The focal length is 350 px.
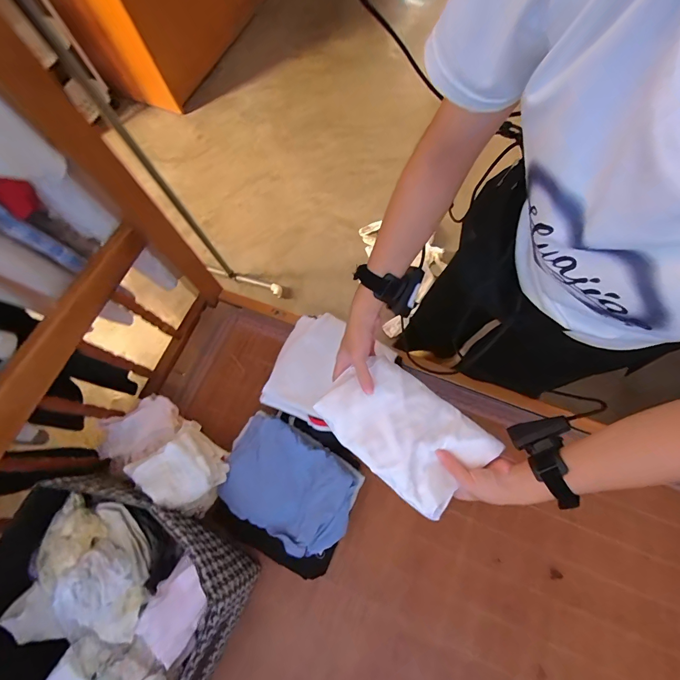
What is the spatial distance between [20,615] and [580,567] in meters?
1.040

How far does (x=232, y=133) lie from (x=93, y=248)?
1.105m

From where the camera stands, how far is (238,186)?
150.8cm

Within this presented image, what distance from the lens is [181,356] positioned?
0.884 meters

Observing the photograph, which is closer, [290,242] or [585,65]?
[585,65]

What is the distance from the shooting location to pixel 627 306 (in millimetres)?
259

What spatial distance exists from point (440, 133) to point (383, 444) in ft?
1.166

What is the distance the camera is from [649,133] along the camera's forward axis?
177mm

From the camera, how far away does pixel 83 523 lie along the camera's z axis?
25.95 inches

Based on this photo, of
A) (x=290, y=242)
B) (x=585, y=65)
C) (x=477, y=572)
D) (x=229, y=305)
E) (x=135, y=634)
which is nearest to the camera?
(x=585, y=65)

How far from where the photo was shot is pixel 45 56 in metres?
1.433

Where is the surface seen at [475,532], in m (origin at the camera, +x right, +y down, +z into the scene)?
(0.281, 0.397, 0.728)

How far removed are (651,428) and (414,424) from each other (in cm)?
23.9

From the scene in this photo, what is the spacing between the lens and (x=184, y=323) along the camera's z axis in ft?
2.920

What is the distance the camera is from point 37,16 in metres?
1.341

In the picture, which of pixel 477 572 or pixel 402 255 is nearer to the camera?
pixel 402 255

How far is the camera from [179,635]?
592mm

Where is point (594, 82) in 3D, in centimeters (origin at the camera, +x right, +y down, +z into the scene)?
(13.5, -13.7, 18.7)

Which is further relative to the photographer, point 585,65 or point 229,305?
point 229,305

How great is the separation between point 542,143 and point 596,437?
313 millimetres

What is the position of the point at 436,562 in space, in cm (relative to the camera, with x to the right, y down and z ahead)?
(19.7, 45.3, 71.7)

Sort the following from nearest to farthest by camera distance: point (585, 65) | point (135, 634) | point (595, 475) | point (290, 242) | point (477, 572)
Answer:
point (585, 65), point (595, 475), point (135, 634), point (477, 572), point (290, 242)

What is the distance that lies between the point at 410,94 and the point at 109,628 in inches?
82.26
